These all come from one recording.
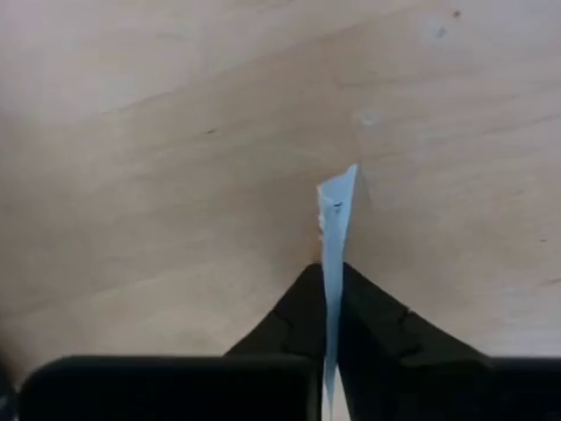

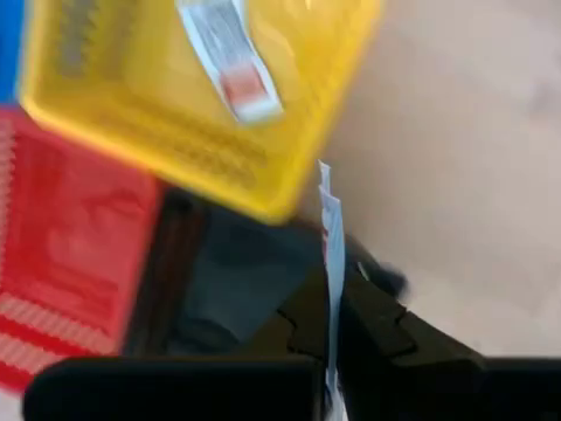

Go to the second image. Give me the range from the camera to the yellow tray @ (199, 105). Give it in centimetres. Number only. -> 19.2
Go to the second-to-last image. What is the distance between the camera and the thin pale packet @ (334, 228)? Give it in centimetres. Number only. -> 10.1
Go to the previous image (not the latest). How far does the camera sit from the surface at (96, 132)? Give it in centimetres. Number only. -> 9.6
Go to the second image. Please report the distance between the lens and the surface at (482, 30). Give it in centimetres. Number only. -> 16.7
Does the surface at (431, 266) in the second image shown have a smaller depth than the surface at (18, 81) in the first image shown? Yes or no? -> no
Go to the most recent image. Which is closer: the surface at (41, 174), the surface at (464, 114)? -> surface at (464, 114)
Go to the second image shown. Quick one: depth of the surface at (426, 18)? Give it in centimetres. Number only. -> 16.8
